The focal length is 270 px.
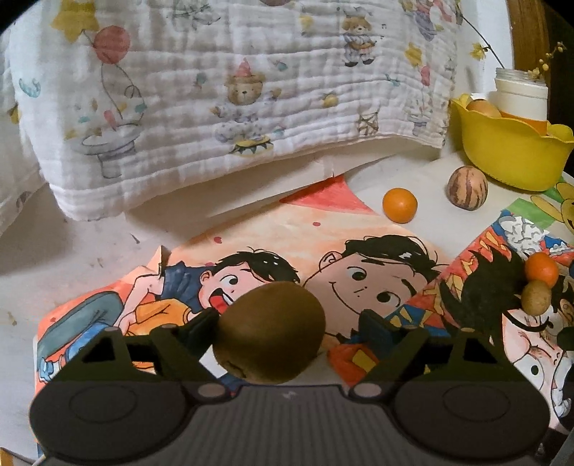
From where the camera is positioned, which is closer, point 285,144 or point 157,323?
point 157,323

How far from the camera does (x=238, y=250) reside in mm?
236

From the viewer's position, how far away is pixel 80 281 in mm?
196

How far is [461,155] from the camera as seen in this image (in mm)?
351

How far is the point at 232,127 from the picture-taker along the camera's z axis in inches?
6.79

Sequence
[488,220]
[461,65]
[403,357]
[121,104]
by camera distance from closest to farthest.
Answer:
[403,357], [121,104], [488,220], [461,65]

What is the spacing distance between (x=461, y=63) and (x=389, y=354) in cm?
45.1

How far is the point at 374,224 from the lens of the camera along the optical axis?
0.809 feet

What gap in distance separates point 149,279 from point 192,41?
19.7 centimetres

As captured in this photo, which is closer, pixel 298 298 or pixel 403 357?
pixel 403 357

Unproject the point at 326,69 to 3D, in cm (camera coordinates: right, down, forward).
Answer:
(3.1, -15.3, 18.8)

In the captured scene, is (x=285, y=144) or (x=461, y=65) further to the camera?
(x=461, y=65)

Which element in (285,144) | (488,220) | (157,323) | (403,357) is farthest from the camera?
(488,220)

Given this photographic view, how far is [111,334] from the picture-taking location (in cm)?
8.3

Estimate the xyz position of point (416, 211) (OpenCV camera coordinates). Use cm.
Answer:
(13.3, -3.9, 25.6)

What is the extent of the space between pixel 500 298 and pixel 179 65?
0.276m

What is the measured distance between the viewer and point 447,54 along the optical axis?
0.219 m

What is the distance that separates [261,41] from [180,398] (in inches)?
8.42

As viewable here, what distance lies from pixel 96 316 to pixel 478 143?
0.470m

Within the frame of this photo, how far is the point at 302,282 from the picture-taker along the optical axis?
0.665ft

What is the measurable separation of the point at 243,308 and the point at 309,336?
3.6 cm

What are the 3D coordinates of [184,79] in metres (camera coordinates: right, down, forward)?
(-0.067, -0.108, 0.135)

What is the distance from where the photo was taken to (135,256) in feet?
0.711
